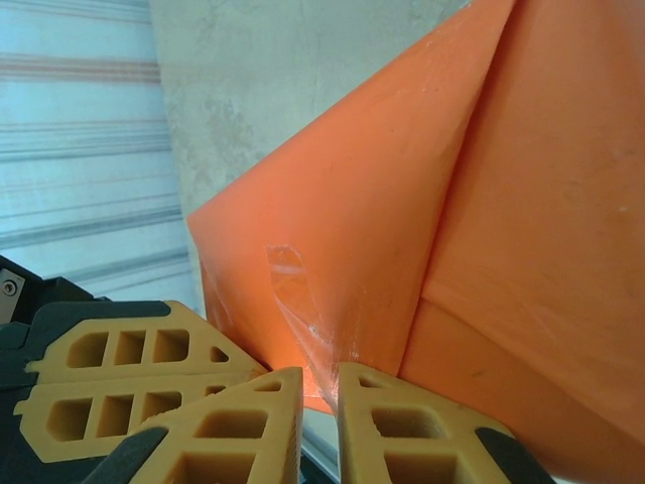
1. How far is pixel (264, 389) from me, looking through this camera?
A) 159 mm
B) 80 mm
B
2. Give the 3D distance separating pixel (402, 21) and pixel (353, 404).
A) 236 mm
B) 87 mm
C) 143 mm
A
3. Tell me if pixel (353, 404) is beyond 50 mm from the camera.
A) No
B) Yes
B
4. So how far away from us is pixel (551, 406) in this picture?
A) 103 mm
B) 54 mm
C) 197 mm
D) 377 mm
B
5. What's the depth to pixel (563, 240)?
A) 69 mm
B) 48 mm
B
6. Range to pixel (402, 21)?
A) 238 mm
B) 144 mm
A
